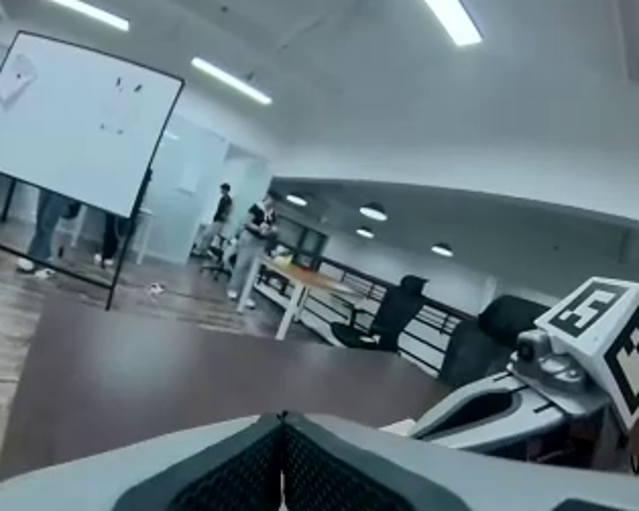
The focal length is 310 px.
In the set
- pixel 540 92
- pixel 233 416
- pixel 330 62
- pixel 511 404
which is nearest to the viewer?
pixel 511 404

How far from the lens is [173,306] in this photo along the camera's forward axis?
2.78 metres

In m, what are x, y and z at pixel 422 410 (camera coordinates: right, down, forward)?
(0.267, 0.386, 0.726)

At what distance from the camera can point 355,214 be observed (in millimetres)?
5772

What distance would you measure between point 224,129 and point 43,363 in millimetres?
5150

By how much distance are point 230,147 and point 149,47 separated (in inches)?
82.23

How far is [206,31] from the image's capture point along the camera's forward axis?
3.67 metres

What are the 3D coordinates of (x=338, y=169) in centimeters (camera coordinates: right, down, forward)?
(29.2, -122.6, 437.9)

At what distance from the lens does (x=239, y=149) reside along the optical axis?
508.3 cm

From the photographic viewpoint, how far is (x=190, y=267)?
4.80 m

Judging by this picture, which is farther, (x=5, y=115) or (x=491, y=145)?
(x=491, y=145)

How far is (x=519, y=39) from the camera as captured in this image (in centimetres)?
239.7

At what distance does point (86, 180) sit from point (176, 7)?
3.36 meters

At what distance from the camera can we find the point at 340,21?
3.20 meters

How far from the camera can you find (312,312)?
4.29 meters

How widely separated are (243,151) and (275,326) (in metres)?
3.20

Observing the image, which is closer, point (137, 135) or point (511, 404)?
point (511, 404)

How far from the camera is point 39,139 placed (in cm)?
129.4

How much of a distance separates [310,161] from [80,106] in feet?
12.43

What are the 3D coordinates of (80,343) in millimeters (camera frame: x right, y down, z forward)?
(-380, 142, 395)

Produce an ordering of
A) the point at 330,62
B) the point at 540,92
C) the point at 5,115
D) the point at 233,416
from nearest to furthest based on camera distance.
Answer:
1. the point at 233,416
2. the point at 5,115
3. the point at 540,92
4. the point at 330,62

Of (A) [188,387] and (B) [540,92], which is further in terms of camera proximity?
(B) [540,92]

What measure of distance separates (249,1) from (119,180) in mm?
3281
